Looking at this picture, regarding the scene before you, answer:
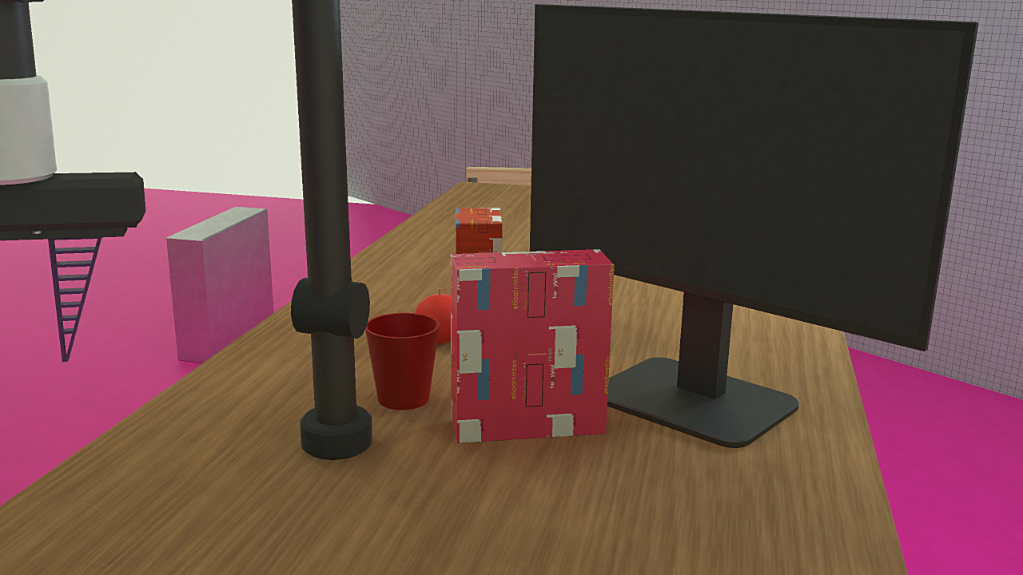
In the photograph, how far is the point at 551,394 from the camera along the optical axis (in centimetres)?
110.2

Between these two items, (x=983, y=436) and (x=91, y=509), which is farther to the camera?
(x=983, y=436)

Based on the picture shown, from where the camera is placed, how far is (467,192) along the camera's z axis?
7.761 ft

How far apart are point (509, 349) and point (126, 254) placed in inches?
173.38

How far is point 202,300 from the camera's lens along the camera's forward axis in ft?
11.67

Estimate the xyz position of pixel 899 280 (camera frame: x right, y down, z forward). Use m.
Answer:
(0.401, -0.007, 1.009)

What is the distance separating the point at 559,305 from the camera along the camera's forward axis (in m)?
1.07

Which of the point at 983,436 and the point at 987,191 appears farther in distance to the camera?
the point at 987,191

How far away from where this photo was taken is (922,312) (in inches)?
39.42

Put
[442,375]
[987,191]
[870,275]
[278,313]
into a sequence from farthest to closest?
[987,191]
[278,313]
[442,375]
[870,275]

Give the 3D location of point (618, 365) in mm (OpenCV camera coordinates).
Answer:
(146, 106, 1330)

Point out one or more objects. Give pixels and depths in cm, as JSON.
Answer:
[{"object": "box", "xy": [530, 344], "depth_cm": 108.0}]

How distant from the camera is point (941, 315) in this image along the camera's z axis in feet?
11.79

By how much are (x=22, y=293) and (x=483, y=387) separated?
394.6 centimetres

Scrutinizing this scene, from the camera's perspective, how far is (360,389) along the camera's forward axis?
1.24 m

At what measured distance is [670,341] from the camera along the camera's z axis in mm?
1420

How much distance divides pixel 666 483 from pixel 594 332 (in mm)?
182

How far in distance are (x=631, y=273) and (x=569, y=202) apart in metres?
0.13
